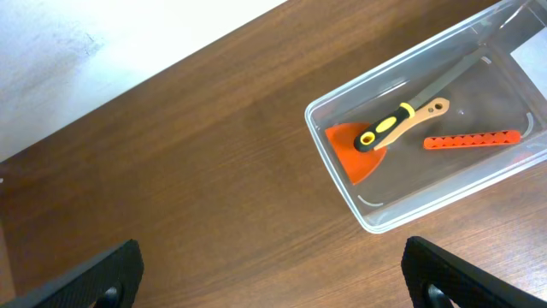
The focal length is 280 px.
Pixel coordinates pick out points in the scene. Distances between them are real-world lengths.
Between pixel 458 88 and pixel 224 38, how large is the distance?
411mm

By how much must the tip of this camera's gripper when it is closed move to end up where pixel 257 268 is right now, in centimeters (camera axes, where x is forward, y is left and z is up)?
(35.3, 2.6, -15.0)

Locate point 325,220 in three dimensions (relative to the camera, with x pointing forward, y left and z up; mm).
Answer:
(438, -80, -104)

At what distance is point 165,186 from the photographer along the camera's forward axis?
505mm

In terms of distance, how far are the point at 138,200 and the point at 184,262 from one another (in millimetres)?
143

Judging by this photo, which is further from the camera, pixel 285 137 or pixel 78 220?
pixel 78 220

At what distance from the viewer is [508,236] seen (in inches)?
15.14

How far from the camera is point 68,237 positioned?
20.90 inches

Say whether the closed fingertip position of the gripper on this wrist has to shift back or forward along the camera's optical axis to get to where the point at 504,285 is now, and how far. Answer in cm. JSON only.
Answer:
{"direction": "back", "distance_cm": 3.4}

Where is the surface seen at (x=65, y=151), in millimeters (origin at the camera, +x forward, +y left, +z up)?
(564, 429, 7)

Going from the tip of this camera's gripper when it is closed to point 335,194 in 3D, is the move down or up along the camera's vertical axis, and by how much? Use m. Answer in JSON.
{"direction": "down", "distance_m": 0.030}

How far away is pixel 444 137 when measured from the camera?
41.3cm

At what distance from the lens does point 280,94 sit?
1.592 feet

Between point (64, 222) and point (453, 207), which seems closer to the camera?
point (453, 207)

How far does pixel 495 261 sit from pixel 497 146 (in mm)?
163

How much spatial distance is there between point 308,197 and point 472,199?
0.784 ft

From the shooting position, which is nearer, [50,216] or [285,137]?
[285,137]

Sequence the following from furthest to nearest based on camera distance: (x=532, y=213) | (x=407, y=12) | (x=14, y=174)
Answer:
(x=14, y=174), (x=407, y=12), (x=532, y=213)

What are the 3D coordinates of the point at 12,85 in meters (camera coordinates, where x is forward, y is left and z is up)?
(0.435, 0.415, 0.108)

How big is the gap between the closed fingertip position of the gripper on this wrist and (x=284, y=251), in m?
0.370

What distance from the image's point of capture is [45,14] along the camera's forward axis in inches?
14.10

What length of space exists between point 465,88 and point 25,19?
62.3cm

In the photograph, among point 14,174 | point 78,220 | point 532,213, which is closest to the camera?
point 532,213

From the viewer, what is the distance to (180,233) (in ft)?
1.590

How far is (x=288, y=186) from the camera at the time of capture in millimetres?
458

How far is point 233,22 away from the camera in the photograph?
1.669 feet

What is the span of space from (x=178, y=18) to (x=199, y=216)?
0.332 m
